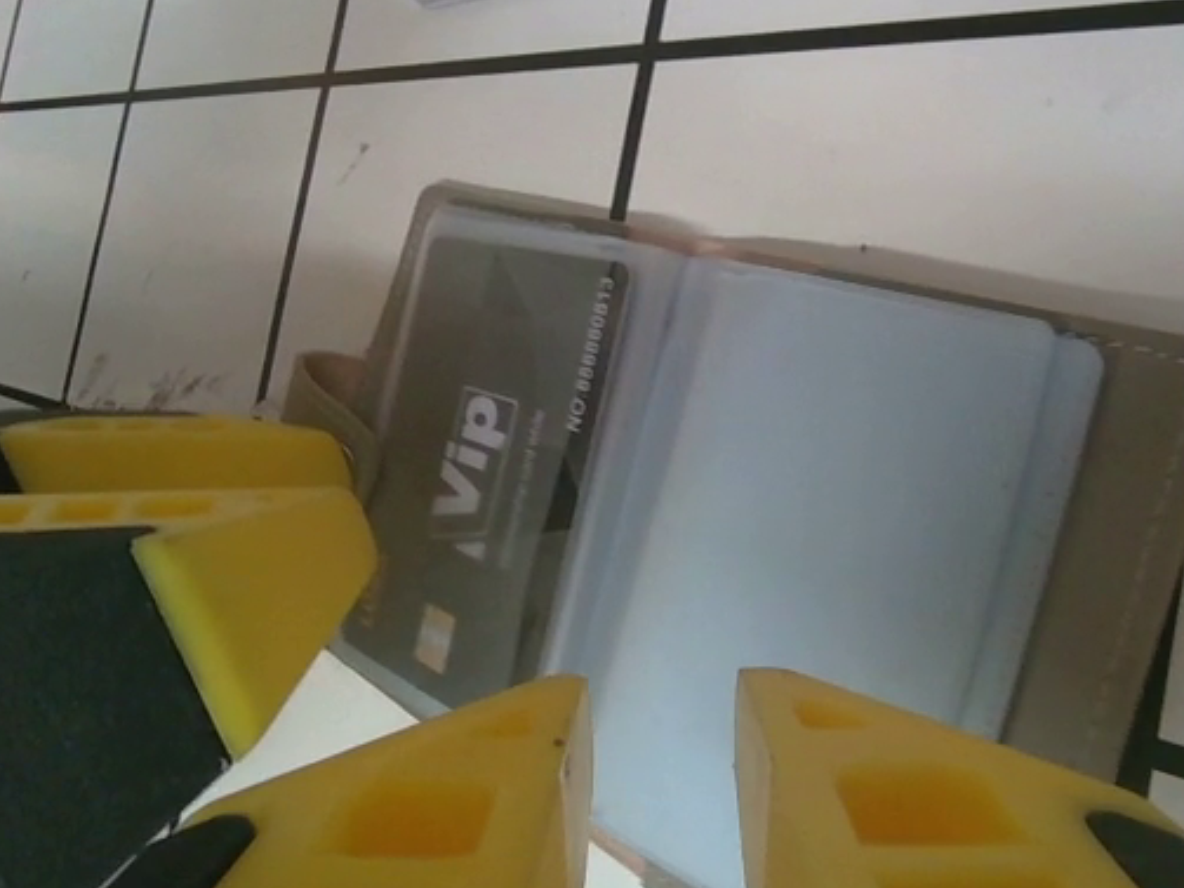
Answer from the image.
Longest visible extent of the black card?
=> roughly 8.5 centimetres
If I'm looking through this camera, how far away is the black card?
=> roughly 17.4 centimetres
